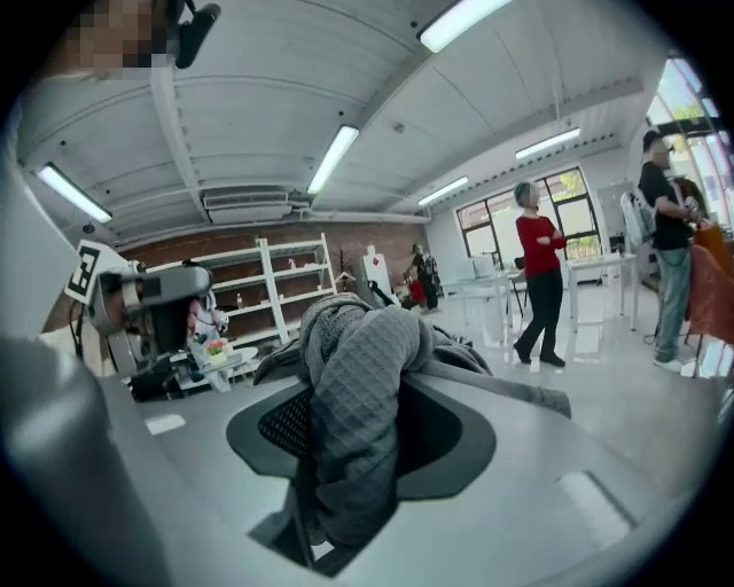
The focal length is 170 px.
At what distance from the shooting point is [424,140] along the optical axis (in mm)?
2011

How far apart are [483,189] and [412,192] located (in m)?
2.16

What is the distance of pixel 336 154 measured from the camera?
163.1 cm

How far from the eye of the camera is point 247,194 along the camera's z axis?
2.13 m

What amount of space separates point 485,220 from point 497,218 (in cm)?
32.1

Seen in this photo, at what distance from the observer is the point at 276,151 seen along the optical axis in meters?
1.73

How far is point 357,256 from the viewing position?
13.073 ft

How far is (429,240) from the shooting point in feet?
17.67

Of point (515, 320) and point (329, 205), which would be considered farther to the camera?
point (329, 205)

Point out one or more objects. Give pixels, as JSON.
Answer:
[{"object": "garment", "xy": [356, 368]}]

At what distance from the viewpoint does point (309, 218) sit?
126.99 inches

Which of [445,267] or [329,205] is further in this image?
[445,267]

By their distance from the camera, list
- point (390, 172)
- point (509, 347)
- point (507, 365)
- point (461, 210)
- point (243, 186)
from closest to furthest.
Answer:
point (507, 365)
point (509, 347)
point (243, 186)
point (390, 172)
point (461, 210)

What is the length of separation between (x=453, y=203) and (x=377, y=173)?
287.6 cm

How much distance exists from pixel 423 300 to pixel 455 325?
1107 millimetres

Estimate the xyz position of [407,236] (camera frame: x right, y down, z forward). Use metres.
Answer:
(1.300, -1.560, 4.971)

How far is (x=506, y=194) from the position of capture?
335.1 cm

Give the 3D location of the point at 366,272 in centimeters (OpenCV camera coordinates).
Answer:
(4.7, -32.8, 336.7)
